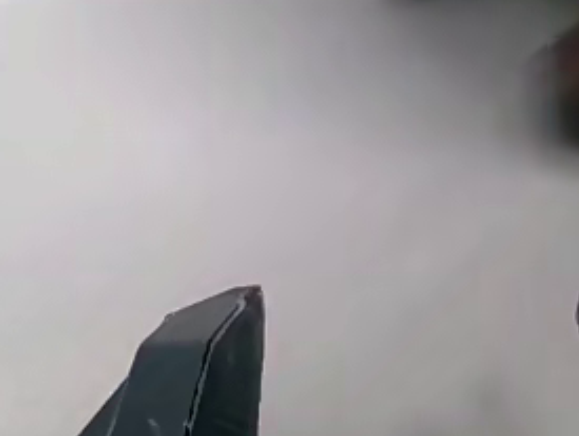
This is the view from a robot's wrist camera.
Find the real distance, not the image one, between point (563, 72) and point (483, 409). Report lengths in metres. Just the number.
0.081
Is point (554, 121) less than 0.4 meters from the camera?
Yes.
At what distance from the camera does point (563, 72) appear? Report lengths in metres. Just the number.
0.170
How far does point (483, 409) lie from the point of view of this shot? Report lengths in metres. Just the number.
0.122
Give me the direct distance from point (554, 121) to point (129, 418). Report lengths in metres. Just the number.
0.133
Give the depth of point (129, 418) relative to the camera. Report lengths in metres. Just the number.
0.071
